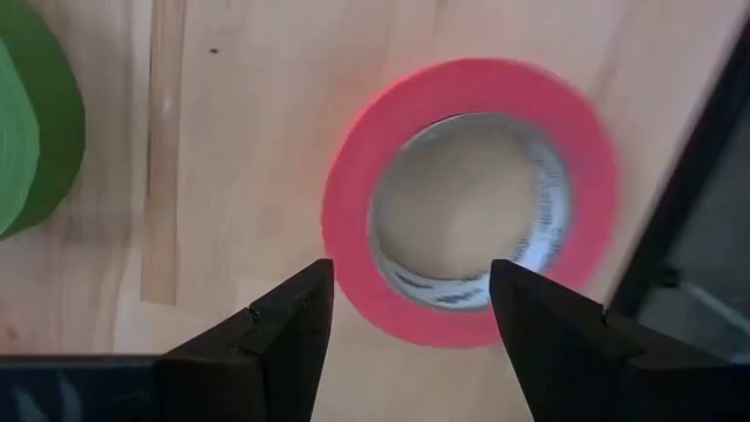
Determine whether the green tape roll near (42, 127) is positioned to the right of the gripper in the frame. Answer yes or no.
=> No
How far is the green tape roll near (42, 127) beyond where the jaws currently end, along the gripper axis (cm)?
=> The green tape roll near (42, 127): 4.2 centimeters.
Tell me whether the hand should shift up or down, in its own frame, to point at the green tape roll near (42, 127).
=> Move the gripper up.
